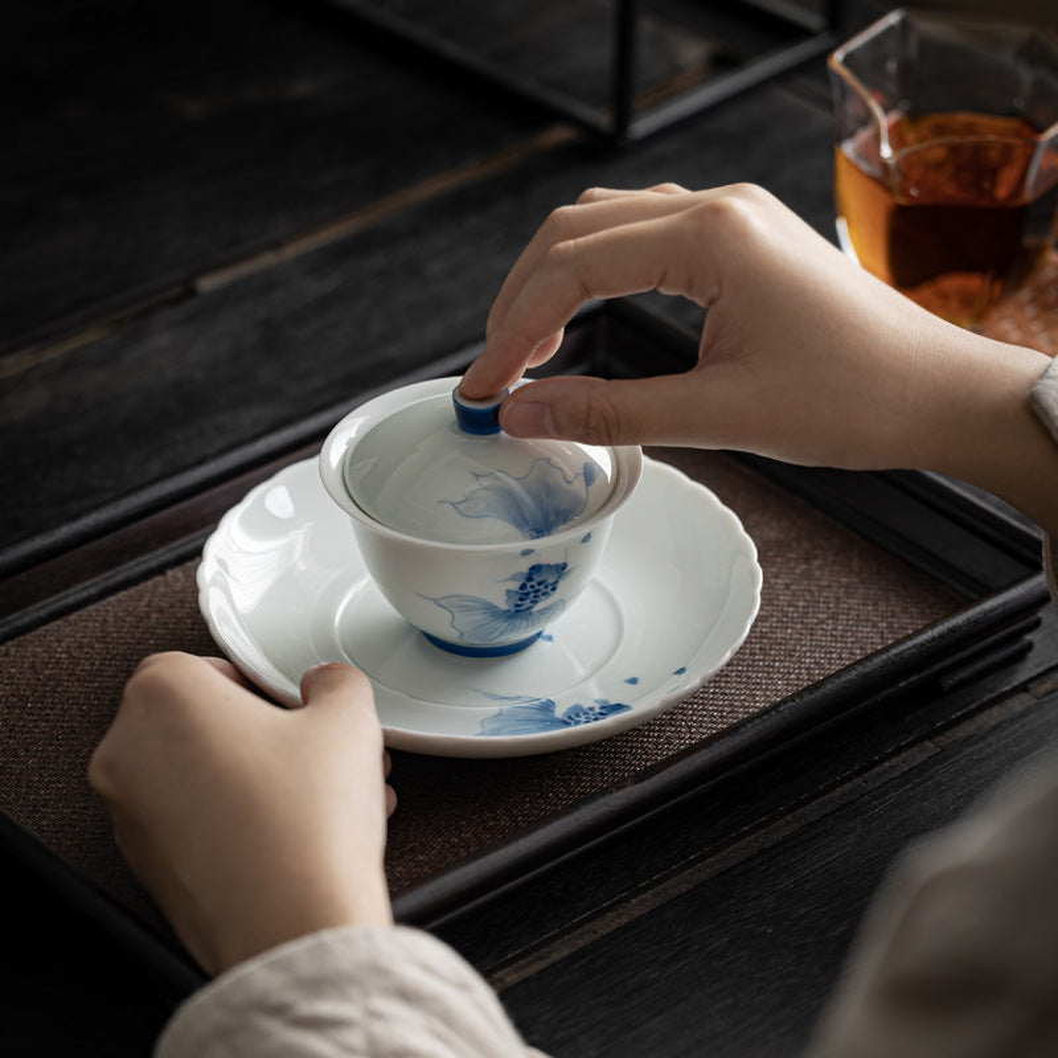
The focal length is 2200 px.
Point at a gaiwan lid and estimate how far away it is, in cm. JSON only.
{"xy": [472, 475], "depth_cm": 60.7}
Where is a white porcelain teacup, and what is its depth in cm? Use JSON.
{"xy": [471, 513], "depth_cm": 60.4}
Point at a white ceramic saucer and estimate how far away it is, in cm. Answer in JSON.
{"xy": [488, 701], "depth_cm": 62.2}
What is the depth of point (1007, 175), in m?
0.792
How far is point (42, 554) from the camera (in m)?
0.679
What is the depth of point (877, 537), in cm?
70.2
